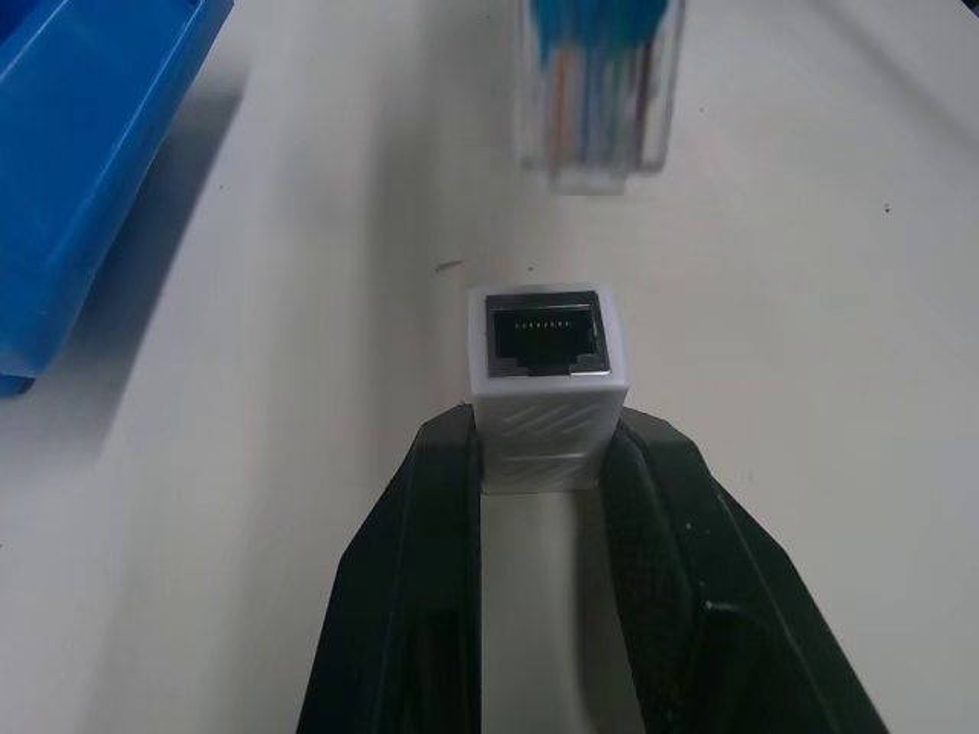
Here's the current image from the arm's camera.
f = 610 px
From the viewpoint of this photo, the coupler is 7.9 centimetres away.
For the coupler, the width is 2.0 centimetres.
